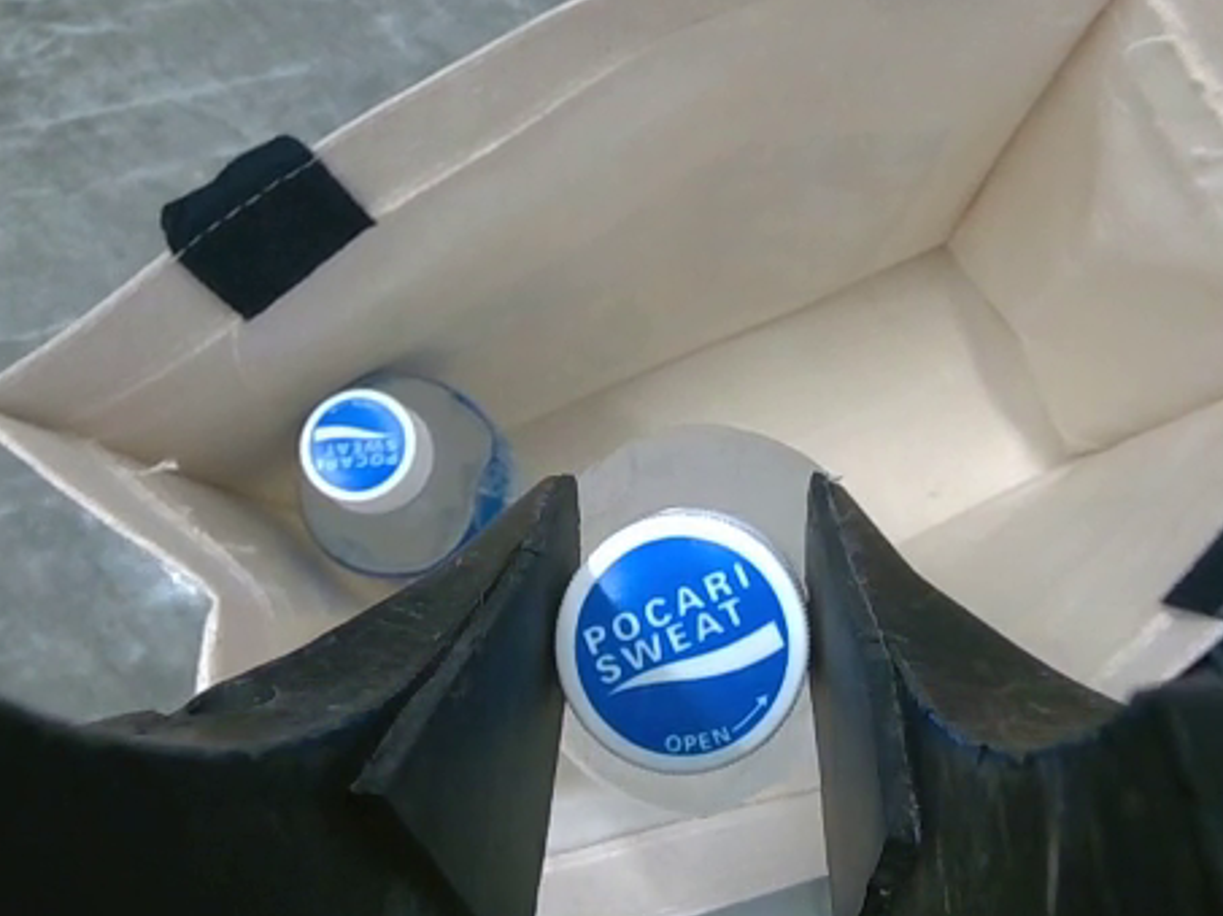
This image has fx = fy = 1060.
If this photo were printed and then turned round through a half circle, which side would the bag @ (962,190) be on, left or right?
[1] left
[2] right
1
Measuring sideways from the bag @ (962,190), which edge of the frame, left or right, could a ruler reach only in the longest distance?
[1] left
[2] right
1
